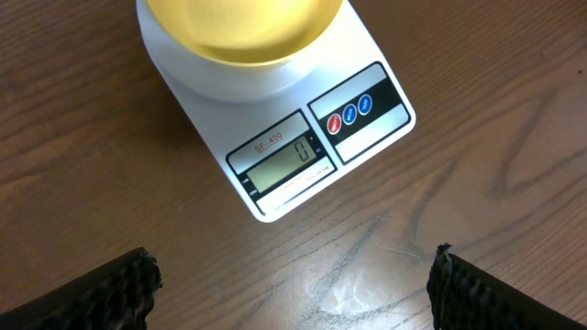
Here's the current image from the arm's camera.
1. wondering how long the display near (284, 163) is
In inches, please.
2.0
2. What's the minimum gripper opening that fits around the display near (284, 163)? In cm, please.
1.7
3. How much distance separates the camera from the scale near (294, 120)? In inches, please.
8.8
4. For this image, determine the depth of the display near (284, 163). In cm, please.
22.6
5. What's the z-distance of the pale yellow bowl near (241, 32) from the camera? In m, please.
0.202
